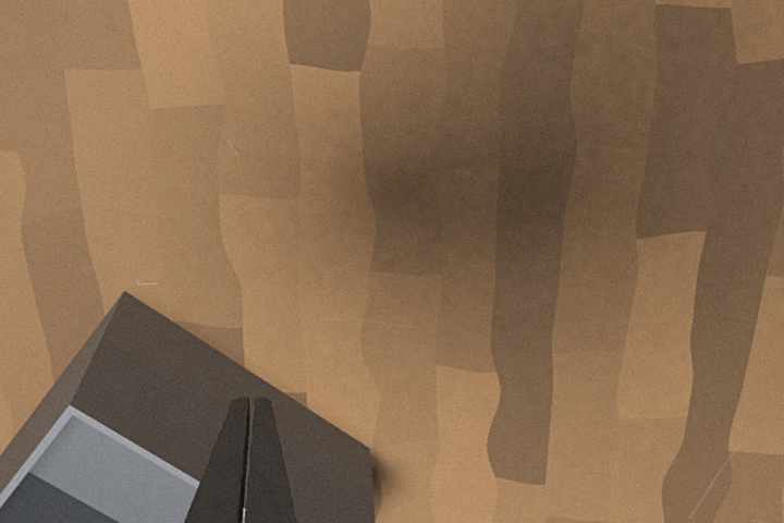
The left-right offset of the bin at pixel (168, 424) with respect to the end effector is 0.045 m left.
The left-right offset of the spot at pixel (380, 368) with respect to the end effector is 0.042 m right.
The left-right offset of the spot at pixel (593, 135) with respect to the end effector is 0.128 m right.
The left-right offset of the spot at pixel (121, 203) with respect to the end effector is 0.071 m left.
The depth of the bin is 0.327 m.
